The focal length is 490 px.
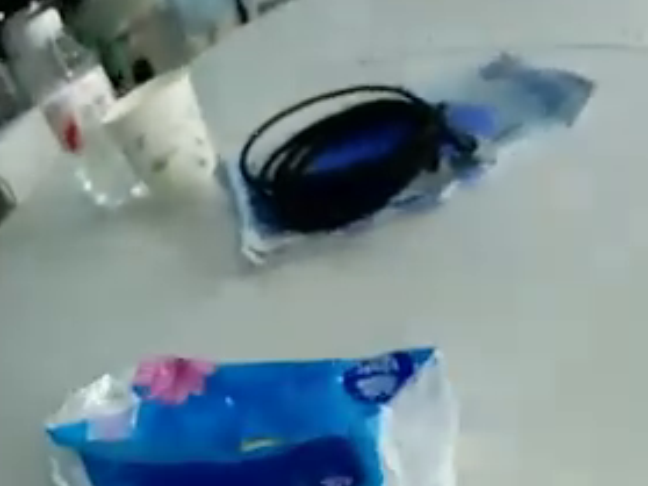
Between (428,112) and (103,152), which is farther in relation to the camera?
(103,152)

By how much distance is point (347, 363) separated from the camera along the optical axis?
154 millimetres

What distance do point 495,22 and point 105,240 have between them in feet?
1.372

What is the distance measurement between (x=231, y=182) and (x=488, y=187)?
0.146m

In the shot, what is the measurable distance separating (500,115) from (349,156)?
0.297 ft

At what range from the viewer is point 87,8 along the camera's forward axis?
435.4 cm

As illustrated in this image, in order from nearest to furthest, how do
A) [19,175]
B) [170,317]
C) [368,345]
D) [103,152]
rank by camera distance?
[368,345] < [170,317] < [103,152] < [19,175]

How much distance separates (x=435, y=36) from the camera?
1.511ft

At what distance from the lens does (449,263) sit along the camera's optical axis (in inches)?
7.87

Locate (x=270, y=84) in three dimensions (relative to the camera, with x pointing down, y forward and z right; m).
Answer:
(-0.165, 0.497, -0.060)

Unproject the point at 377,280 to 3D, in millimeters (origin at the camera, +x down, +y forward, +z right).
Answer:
(16, 208, 23)

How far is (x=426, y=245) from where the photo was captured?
0.700 feet

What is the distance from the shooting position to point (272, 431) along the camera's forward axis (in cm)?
13.8

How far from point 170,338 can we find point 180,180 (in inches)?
5.34

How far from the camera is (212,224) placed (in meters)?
0.301

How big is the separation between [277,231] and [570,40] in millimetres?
306

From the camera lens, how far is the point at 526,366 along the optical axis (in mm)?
148

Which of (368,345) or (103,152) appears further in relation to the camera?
(103,152)

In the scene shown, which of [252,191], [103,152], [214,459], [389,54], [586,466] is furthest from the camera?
[389,54]

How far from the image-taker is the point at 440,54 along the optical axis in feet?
1.344

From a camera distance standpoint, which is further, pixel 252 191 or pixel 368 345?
pixel 252 191

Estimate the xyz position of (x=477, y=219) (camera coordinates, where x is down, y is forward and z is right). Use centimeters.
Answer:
(-1.1, 21.5, 6.9)

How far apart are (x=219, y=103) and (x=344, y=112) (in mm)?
263
